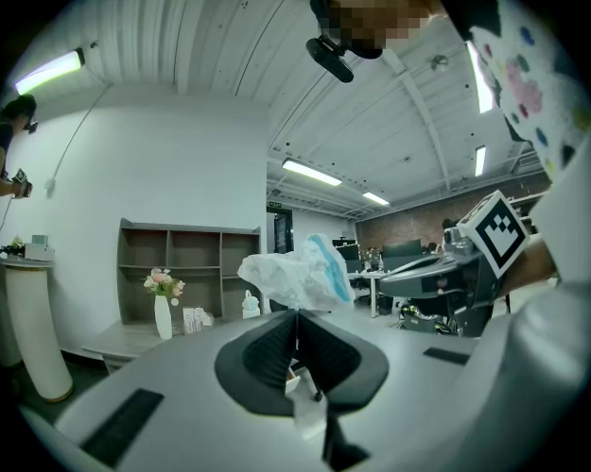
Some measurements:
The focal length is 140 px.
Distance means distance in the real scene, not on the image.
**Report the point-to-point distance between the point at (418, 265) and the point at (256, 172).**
approximately 1.255 m

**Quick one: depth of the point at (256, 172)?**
approximately 1.146 m

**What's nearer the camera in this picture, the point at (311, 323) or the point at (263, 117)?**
the point at (311, 323)

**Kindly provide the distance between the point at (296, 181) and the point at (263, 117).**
approximately 1.828 m

